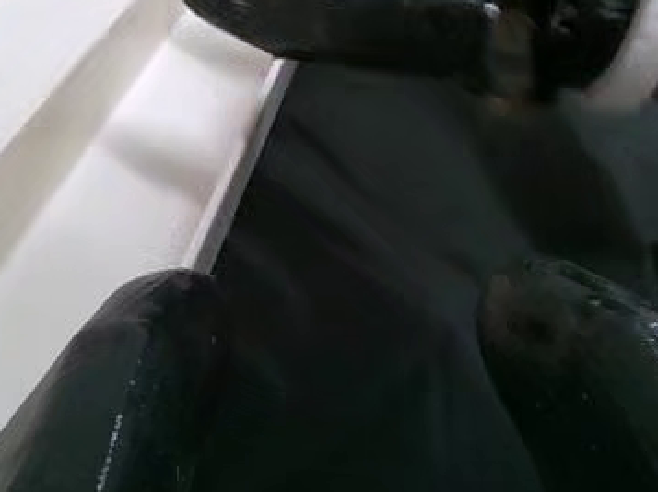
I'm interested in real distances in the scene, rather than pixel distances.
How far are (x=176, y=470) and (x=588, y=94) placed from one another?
15.8 cm

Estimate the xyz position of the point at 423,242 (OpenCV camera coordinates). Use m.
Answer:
(0.027, -0.001, 0.219)

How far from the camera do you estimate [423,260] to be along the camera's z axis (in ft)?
0.694

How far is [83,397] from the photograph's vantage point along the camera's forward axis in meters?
0.065

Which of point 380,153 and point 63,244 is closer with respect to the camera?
point 63,244

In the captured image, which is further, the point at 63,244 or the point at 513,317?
the point at 63,244

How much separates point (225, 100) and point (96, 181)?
0.188 feet

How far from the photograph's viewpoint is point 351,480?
15.6 cm

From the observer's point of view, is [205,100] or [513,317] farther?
[205,100]

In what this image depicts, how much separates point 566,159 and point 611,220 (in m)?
0.031

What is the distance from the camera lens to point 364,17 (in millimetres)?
155

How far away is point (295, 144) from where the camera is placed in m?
0.233

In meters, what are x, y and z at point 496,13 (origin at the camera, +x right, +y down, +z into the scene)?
(0.034, -0.046, 0.152)

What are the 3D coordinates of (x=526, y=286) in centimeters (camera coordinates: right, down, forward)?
(2.3, 0.5, 9.0)

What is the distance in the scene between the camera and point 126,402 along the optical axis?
0.066 m

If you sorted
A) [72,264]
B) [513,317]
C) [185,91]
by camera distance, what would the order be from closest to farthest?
[513,317] → [72,264] → [185,91]

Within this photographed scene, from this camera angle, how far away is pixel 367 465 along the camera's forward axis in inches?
6.27

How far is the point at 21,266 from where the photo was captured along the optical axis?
0.150m

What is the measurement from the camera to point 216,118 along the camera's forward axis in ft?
0.682

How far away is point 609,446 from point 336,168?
16.9 centimetres

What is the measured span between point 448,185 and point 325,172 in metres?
0.044

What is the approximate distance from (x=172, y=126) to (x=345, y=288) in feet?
0.206

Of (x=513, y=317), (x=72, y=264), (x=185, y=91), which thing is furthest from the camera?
(x=185, y=91)
